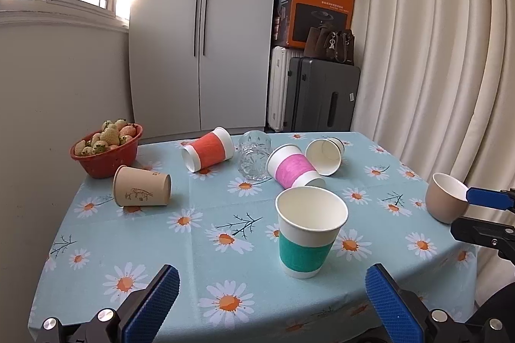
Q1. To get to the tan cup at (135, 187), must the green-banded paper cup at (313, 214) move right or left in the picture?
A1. Left.

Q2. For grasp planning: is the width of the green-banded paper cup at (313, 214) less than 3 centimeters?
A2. No.

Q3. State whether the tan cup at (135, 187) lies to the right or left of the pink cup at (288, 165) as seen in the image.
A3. Left.

